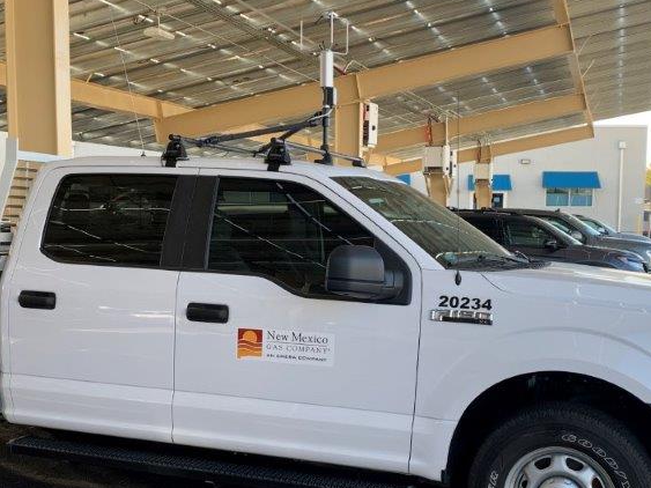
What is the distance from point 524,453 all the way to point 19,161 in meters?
3.64

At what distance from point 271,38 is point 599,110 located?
88.4ft

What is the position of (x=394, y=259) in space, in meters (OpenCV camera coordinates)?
(0.34, 0.08, 4.26)

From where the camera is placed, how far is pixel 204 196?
4.74m

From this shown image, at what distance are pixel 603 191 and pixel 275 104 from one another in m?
33.8

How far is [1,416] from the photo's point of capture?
5.02m

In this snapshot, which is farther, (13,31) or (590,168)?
(590,168)

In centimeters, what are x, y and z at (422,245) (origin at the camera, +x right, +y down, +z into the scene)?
(49, 1, 439)

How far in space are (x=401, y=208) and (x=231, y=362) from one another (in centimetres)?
126

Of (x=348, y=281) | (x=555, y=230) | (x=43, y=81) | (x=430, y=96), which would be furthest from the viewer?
(x=430, y=96)

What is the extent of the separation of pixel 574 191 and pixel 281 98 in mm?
33814

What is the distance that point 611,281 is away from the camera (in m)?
4.18

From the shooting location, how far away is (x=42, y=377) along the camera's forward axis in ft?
16.0

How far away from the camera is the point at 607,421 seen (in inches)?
159

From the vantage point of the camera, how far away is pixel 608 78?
3023cm

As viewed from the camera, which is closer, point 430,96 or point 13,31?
point 13,31

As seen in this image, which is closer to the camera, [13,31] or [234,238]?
[234,238]

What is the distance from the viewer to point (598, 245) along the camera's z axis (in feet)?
56.2

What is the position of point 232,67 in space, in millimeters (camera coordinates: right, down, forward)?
(-2158, -4100, 20109)

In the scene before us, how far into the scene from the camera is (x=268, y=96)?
2280cm

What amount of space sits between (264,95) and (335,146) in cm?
269

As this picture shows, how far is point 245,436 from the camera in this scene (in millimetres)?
4442

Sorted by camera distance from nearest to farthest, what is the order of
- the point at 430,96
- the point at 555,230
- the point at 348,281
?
the point at 348,281 → the point at 555,230 → the point at 430,96
